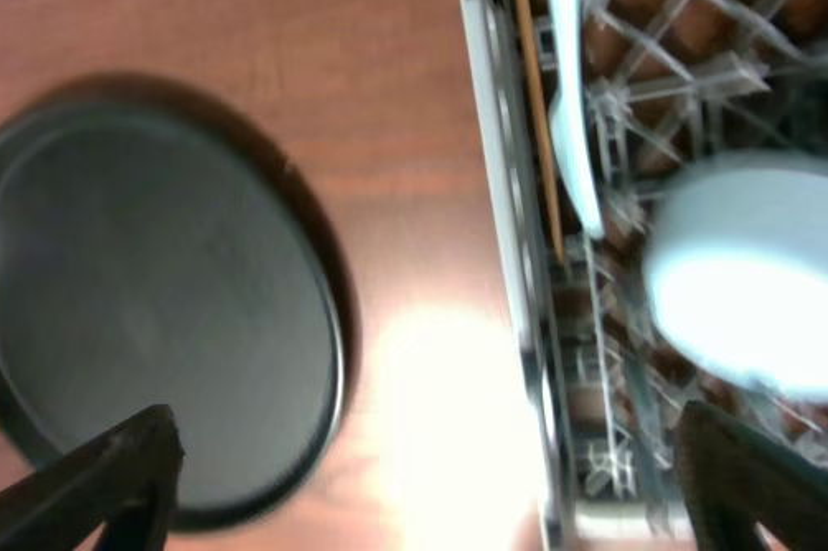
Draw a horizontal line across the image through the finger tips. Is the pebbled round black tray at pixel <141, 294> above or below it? above
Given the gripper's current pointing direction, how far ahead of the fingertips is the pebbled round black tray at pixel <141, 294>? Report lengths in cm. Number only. 29.8
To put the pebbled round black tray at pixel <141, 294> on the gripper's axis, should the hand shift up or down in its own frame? down
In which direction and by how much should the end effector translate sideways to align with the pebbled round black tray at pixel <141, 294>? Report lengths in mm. left by 230
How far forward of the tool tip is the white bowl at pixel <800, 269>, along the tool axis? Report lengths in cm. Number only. 11.0
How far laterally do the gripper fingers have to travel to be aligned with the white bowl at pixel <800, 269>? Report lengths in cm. right by 14.2
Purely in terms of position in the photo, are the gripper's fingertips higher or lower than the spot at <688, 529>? higher
